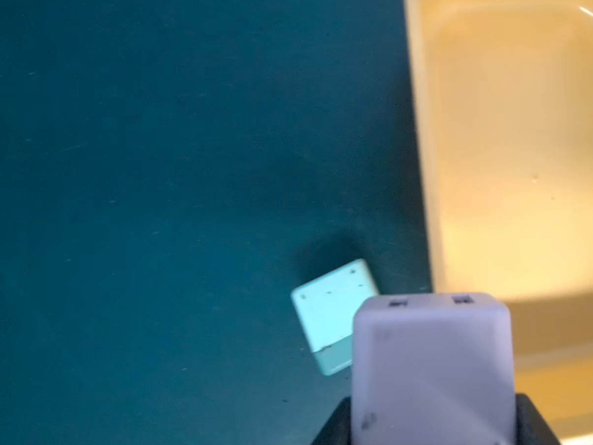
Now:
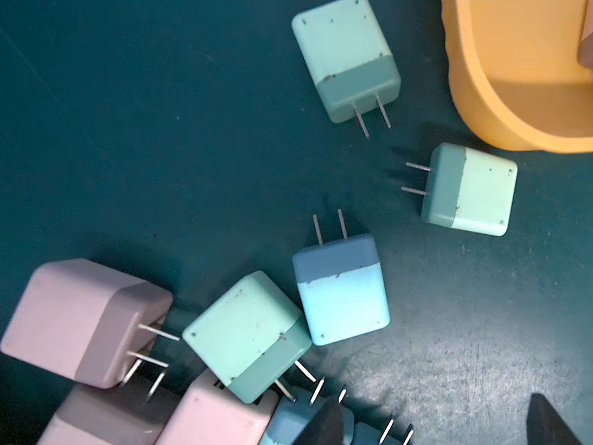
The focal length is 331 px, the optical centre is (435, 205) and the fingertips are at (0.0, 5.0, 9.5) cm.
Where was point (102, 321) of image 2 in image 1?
out of view
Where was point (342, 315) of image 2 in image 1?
out of view
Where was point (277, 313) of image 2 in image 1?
out of view
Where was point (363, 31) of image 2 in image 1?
[358, 298]
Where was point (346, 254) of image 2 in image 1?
out of view
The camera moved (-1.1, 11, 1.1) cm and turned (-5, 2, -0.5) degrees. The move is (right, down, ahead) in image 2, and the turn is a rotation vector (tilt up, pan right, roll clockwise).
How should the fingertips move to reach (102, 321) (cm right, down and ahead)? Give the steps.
Match in image 1: out of view, so can't triangulate
Estimated depth ≈ 14.5 cm
Right of the camera ≈ -14.7 cm
Down from the camera ≈ 4.7 cm
From the fingertips = (right, down, depth) - fingertips = (-14.7, 4.7, 14.5) - (0.0, 5.0, 9.5) = (-14.7, -0.3, 5.0) cm
Between the fingers? no
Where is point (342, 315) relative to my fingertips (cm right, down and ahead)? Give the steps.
Match in image 1: out of view, so can't triangulate
Estimated depth ≈ 16.6 cm
Right of the camera ≈ -4.7 cm
Down from the camera ≈ 5.2 cm
From the fingertips = (right, down, depth) - fingertips = (-4.7, 5.2, 16.6) - (0.0, 5.0, 9.5) = (-4.7, 0.2, 7.1) cm
Between the fingers? no
